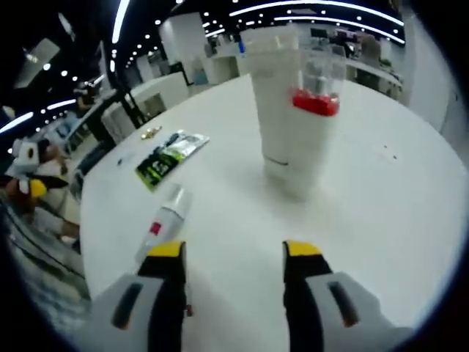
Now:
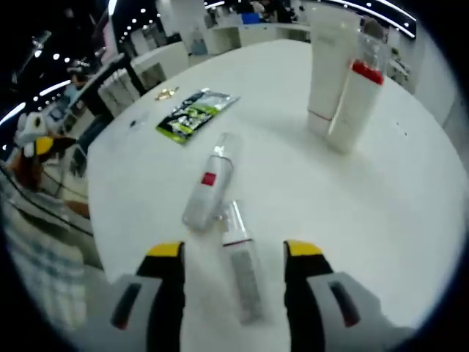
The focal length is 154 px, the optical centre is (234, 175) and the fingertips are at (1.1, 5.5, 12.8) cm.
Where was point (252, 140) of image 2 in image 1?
[209, 190]
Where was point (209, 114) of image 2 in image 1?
[176, 159]
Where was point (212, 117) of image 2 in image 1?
[179, 163]
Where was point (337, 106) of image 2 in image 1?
[288, 148]
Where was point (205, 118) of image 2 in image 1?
[173, 164]
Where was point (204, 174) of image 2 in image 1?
[153, 224]
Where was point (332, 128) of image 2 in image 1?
[288, 173]
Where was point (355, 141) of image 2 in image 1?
[314, 182]
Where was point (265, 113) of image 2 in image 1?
[228, 158]
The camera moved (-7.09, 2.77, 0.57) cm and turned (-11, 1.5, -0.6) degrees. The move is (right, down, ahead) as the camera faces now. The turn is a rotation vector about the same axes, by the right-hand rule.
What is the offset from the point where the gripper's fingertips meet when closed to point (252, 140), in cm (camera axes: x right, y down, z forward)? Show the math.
In image 1: (209, 190)
Lens distortion: small
With the camera's turn undone = (209, 190) rotated by (11, -1.5, 0.6) degrees = (205, 160)
Parallax in x = 205 - 252 = -47 px
Pixels from centre = 205 - 234 = -29 px
Depth = (focal length * move right - pixels from centre * move ahead) / parallax = (154 * (-7.09) - (-29) * 0.57) / (-47) = (-1091.86 - (-16.53)) / (-47) = -1075.33 / (-47) = 22.9 cm
Right of the camera = (x - centre x) * depth / focal length = (252 - 234) * 22.9 / 154 = 2.7 cm
Down from the camera = (y - centre y) * depth / focal length = (140 - 175) * 22.9 / 154 = -5.2 cm
Offset = (right, down, depth) - fingertips = (2.7, -5.2, 22.9) - (1.1, 5.5, 12.8) = (1.6, -10.7, 10.1) cm
If I closed now, would that point be between the fingertips? no
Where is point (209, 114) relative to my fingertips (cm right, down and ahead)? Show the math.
In image 1: (176, 159)
Lens distortion: small
With the camera's turn undone = (176, 159) rotated by (11, -1.5, 0.6) degrees = (169, 127)
Parallax in x = 169 - 209 = -40 px
Pixels from centre = 169 - 234 = -65 px
Depth = (focal length * move right - pixels from centre * move ahead) / parallax = (154 * (-7.09) - (-65) * 0.57) / (-40) = (-1091.86 - (-37.05)) / (-40) = -1054.81 / (-40) = 26.4 cm
Right of the camera ~ -4.7 cm
Down from the camera ~ -11.2 cm
Offset = (right, down, depth) - fingertips = (-4.7, -11.2, 26.4) - (1.1, 5.5, 12.8) = (-5.8, -16.7, 13.6) cm
If I closed now, would that point be between the fingertips? no
